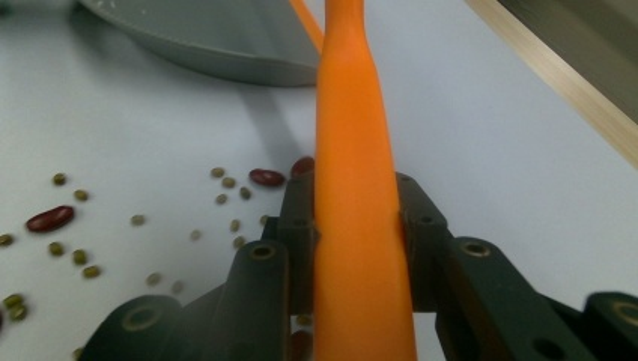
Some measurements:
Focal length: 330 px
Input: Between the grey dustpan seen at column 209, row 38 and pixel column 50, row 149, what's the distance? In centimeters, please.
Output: 11.3 centimeters
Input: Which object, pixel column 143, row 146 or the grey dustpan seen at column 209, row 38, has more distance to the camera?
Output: the grey dustpan seen at column 209, row 38
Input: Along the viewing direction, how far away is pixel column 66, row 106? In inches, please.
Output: 6.4 inches
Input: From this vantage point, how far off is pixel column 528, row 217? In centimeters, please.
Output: 18.2 centimeters
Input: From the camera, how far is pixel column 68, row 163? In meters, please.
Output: 0.145 meters
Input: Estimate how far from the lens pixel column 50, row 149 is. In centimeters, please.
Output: 14.7 centimeters
